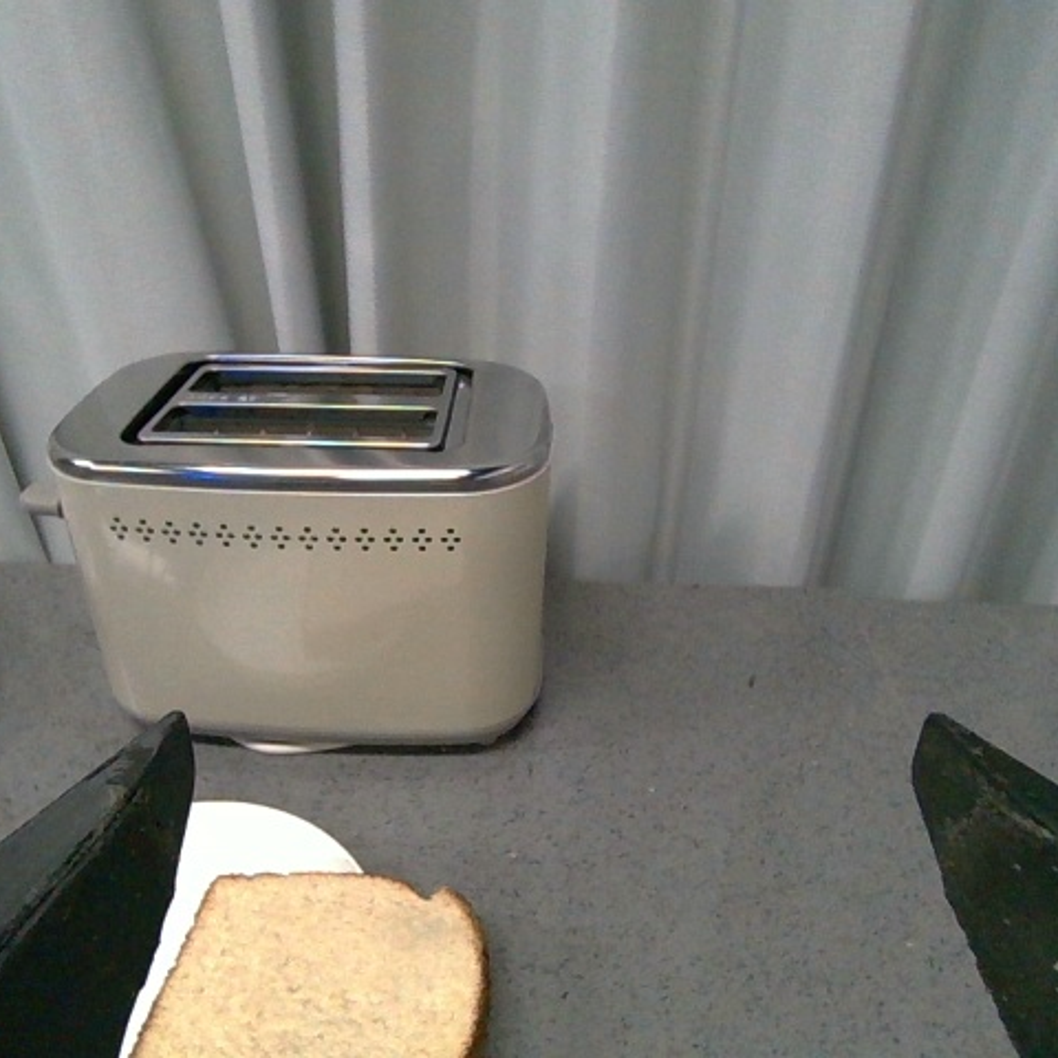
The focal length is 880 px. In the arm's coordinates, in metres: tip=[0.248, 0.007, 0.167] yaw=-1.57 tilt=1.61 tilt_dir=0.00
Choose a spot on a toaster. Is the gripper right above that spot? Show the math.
Toaster: at (309, 534)
Where the gripper would land: below the image
Gap right in the image ≈ -0.084 m
Gap up in the image ≈ 0.286 m
Image right, in the arm's axes = (cos(yaw), sin(yaw)) = (cos(-1.57), sin(-1.57)) = (0.001, -1.000)
Image up, in the arm's axes = (-sin(yaw), cos(yaw)) = (1.000, 0.001)
Move = gap right * image right + gap up * image up = -0.084 * (0.001, -1.000) + 0.286 * (1.000, 0.001) = (0.286, 0.084) m
New position = tip + move = (0.248, 0.007) + (0.286, 0.084) = (0.534, 0.091) m
Distance to move = sqrt(0.286^2 + 0.084^2) = 0.298 m
Lined up (within 0.02 m)? 0.298 >= 0.02, so no
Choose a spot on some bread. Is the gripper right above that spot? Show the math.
Bread: at (298, 964)
Where the gripper would land: below the image
Gap right in the image ≈ -0.083 m
Gap up in the image ≈ 0.156 m
Image right, in the arm's axes = (cos(yaw), sin(yaw)) = (cos(-1.57), sin(-1.57)) = (0.001, -1.000)
Image up, in the arm's axes = (-sin(yaw), cos(yaw)) = (1.000, 0.001)
Move = gap right * image right + gap up * image up = -0.083 * (0.001, -1.000) + 0.156 * (1.000, 0.001) = (0.156, 0.083) m
New position = tip + move = (0.248, 0.007) + (0.156, 0.083) = (0.404, 0.090) m
Distance to move = sqrt(0.156^2 + 0.083^2) = 0.177 m
Lined up (within 0.02 m)? 0.177 >= 0.02, so no
